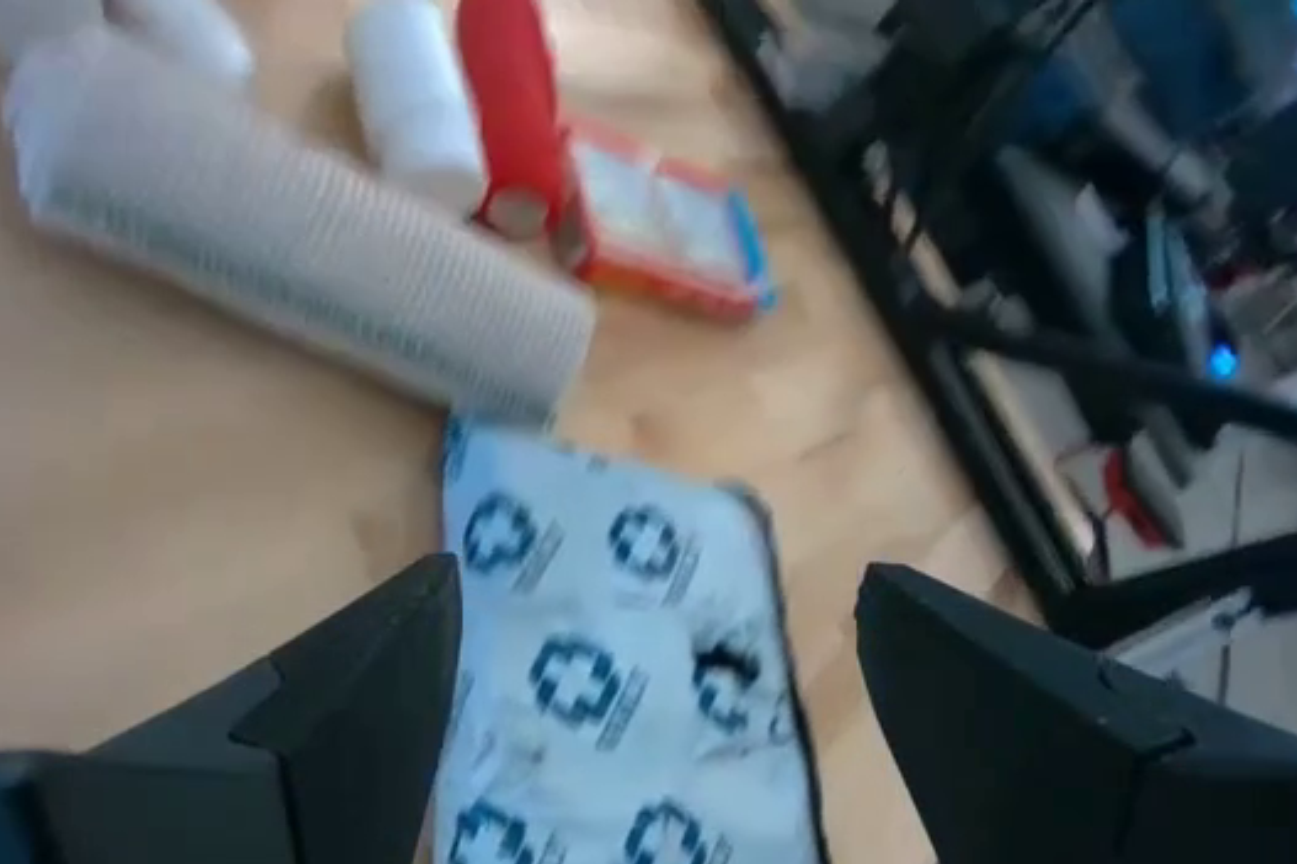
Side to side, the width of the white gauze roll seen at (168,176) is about 52 millimetres.
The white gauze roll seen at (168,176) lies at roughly 197 millimetres from the camera.
